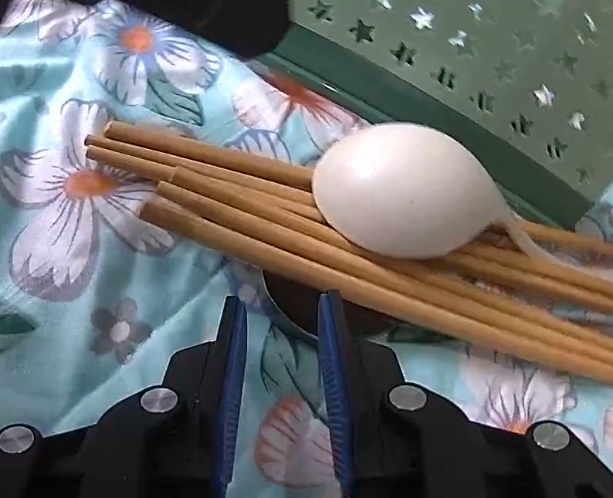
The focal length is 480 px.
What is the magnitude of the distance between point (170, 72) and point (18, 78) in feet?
0.201

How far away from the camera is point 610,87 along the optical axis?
0.481 ft

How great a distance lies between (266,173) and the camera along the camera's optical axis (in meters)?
0.159

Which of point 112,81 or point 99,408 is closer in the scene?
point 99,408

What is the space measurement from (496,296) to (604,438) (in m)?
0.076

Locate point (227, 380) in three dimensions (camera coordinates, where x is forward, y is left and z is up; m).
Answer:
(0.088, 0.015, -0.025)

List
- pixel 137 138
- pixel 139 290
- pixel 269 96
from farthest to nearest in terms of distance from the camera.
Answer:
pixel 269 96, pixel 137 138, pixel 139 290

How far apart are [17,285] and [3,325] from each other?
1.3 centimetres

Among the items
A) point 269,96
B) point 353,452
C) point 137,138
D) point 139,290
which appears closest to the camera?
point 353,452

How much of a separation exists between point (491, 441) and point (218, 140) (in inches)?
5.10

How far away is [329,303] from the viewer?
11.7 centimetres

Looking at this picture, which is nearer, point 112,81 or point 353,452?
point 353,452

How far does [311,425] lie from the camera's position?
12.4cm

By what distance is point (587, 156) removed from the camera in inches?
6.66

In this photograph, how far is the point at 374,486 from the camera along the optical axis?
7.1 cm

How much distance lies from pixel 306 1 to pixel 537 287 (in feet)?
0.476

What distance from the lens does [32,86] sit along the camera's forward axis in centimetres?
14.7

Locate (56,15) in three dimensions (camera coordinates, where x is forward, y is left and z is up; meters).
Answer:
(0.164, 0.107, 0.098)

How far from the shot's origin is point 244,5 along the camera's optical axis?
85mm

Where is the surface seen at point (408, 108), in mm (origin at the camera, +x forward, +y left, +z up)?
(186, -42, 57)

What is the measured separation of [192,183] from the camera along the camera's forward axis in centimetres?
14.4

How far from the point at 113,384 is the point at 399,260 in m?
0.093
